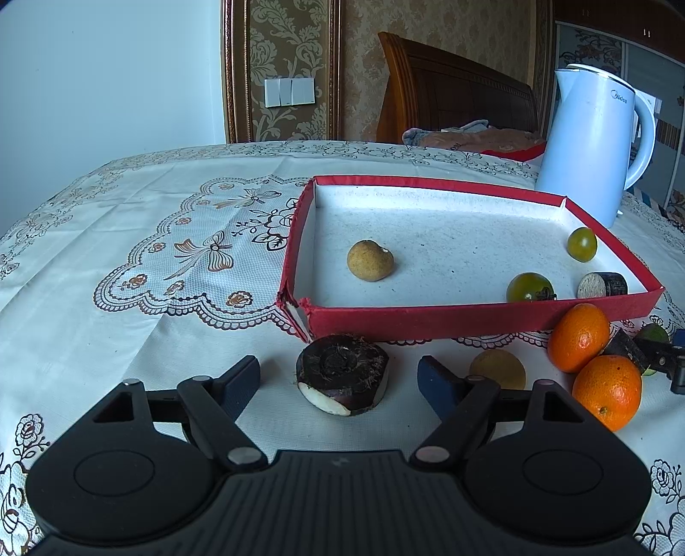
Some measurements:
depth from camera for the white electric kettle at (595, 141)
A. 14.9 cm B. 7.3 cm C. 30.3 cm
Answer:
C. 30.3 cm
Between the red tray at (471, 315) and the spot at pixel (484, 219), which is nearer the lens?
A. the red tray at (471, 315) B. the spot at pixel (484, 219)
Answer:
A. the red tray at (471, 315)
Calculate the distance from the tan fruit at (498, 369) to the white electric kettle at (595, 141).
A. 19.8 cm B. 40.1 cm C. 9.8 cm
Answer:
B. 40.1 cm
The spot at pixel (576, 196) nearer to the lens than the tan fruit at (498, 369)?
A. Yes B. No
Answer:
B. No
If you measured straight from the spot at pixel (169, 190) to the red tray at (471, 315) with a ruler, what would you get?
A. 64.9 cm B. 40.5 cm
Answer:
B. 40.5 cm
